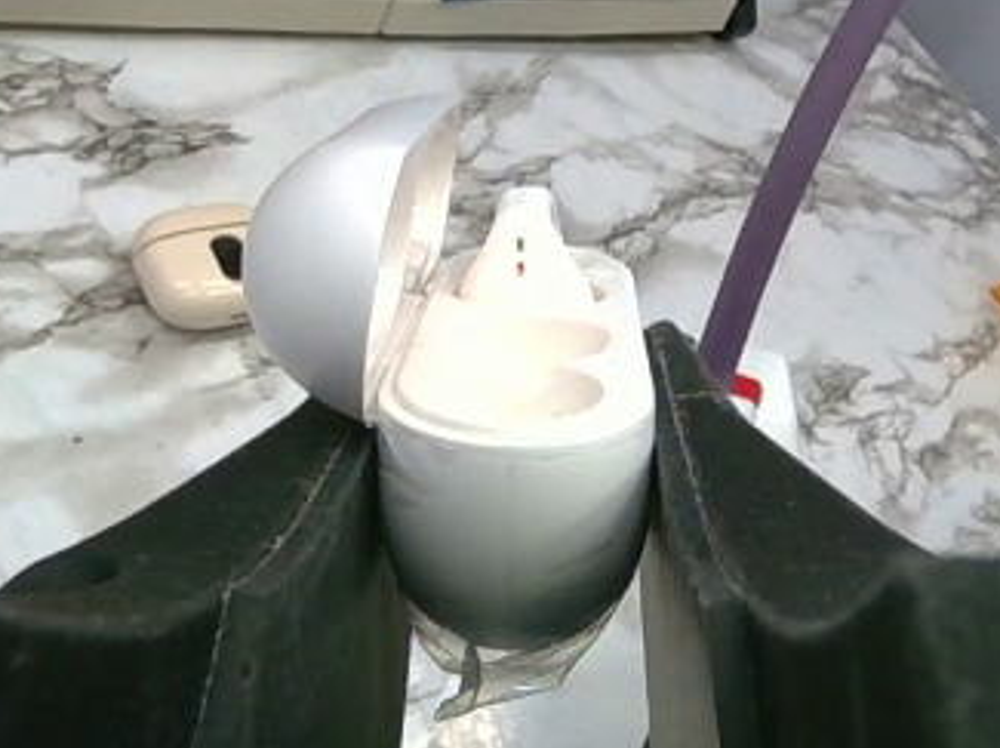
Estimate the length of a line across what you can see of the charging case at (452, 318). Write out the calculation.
Actual span ≈ 4.8 cm
Endpoints: (345, 129), (612, 601)
Span in the image = √((612 − 345)² + (601 − 129)²) = 542 px
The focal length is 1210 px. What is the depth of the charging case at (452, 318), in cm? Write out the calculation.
Distance from the camera = focal length × actual span / span in the image = 1210 × 4.8 / 542 = 10.7 cm
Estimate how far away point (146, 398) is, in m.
0.386
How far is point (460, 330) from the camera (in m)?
0.112
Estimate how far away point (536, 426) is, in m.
0.097
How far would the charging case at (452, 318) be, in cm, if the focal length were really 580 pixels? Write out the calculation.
Distance from the camera = focal length × actual span / span in the image = 580 × 4.8 / 542 = 5.1 cm
